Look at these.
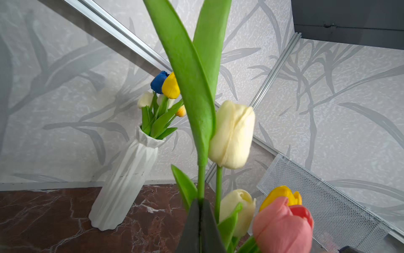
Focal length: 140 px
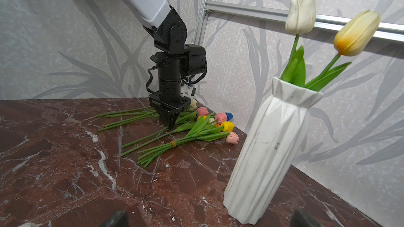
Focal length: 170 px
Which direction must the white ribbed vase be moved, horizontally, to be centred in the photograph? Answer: left
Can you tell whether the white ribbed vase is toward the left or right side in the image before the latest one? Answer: left
